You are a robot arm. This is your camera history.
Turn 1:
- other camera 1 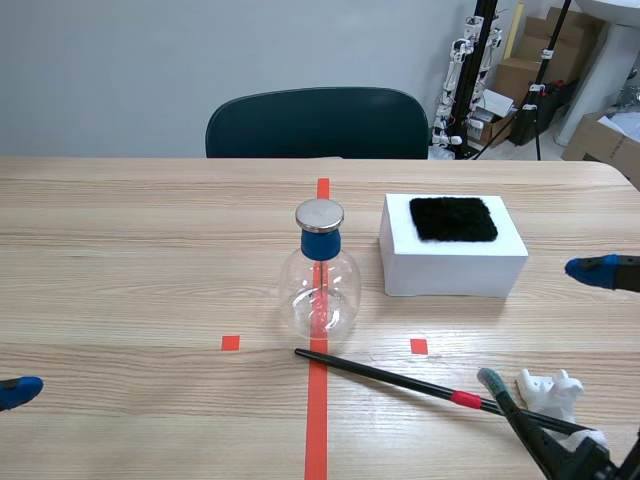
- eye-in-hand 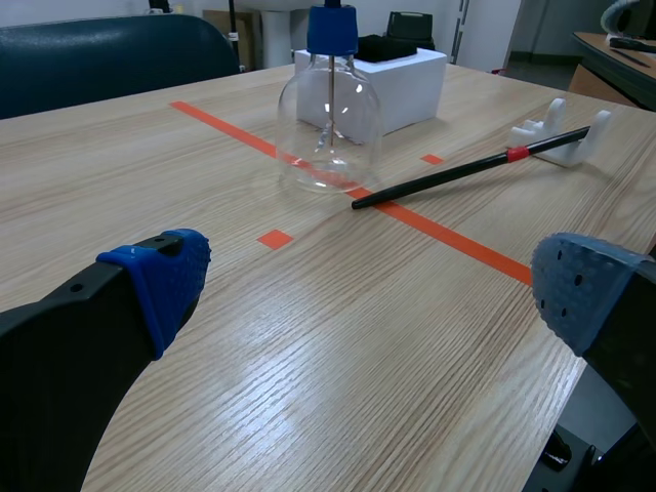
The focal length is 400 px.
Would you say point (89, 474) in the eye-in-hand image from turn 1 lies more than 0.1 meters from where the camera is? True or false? true
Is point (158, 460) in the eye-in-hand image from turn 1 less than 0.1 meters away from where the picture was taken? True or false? false
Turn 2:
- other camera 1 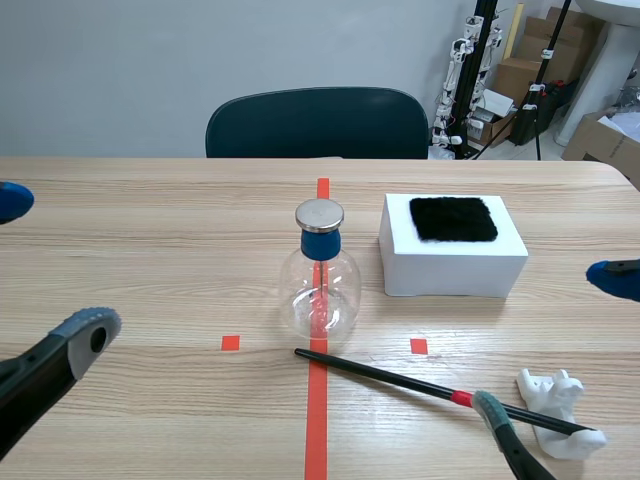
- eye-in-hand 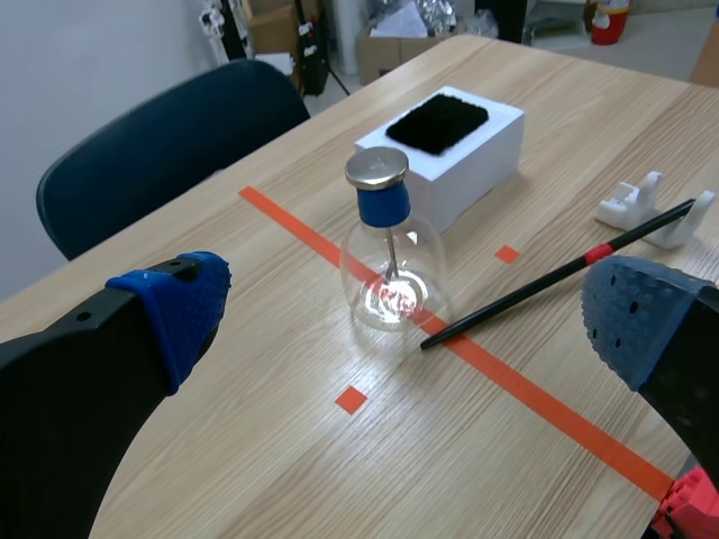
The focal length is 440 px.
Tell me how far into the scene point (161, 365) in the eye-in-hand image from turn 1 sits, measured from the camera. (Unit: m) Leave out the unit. 0.210
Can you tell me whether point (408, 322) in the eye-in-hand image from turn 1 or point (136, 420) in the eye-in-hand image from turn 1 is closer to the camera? point (136, 420) in the eye-in-hand image from turn 1
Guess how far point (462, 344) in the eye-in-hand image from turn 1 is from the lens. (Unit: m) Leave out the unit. 0.233
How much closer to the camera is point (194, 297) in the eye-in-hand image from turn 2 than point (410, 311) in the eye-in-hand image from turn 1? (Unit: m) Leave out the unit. 0.151
